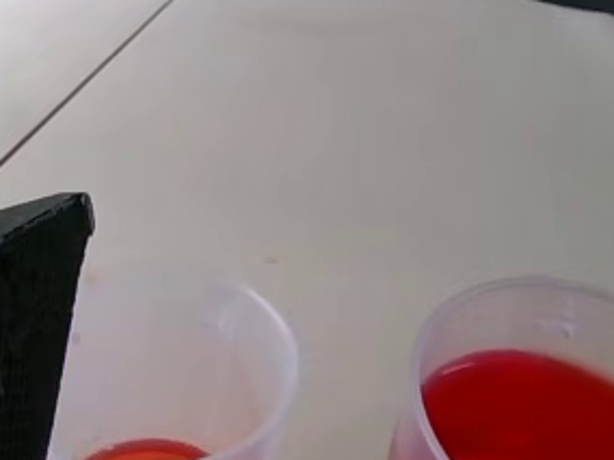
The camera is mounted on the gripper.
Operator: Tell me the distance from the viewpoint to the point at x=286, y=227. [metres] Digits only.
Robot: 0.414
Operator: Is the point at x=212, y=150 located more distant from the camera compared to the point at x=68, y=20? Reply YES or NO.
Robot: NO
Operator: How do the point at x=3, y=70 and the point at x=247, y=11 compare, which is closer to the camera?
Robot: point at x=3, y=70
